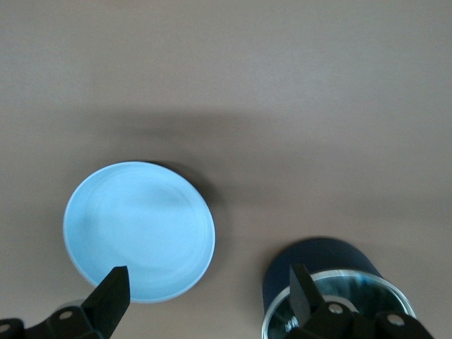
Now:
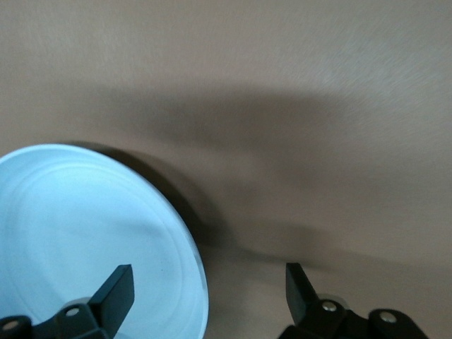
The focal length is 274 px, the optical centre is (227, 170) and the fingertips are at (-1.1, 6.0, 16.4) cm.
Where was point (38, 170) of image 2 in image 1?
[103, 181]
